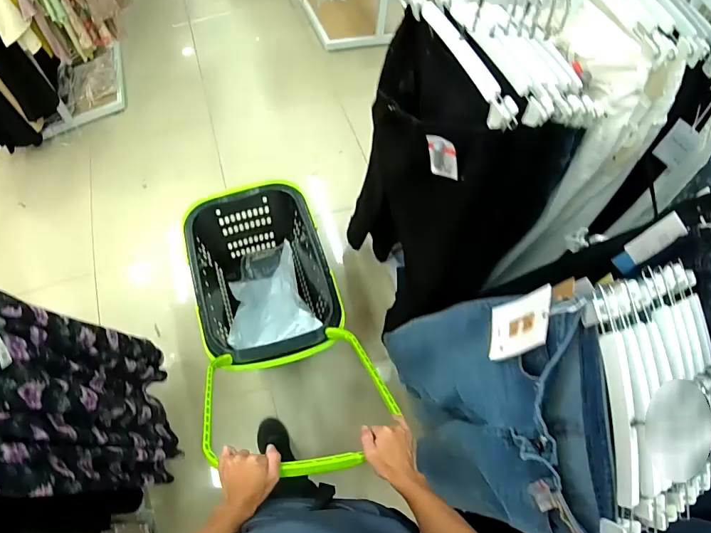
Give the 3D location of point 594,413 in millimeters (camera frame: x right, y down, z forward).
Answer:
(301, 166, 454)

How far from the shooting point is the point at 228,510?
0.543 meters

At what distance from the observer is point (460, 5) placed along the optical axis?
631mm

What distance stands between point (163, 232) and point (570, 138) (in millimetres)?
1609

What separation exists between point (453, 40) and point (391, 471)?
0.648 metres

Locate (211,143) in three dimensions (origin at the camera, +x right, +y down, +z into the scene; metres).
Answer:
(-0.648, -0.580, 1.903)

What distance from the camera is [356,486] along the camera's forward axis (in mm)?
1335

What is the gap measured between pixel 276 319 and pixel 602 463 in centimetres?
109.2

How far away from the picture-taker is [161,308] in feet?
5.288

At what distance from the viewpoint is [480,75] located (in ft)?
1.828

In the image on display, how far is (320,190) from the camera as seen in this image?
1.976 m

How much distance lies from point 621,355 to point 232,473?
547 millimetres

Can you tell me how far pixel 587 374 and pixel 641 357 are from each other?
79mm

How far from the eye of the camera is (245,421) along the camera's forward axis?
1465mm

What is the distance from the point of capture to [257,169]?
1919 millimetres

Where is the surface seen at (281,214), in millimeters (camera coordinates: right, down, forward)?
(-238, -170, 1414)

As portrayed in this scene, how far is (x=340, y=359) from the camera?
155.7cm
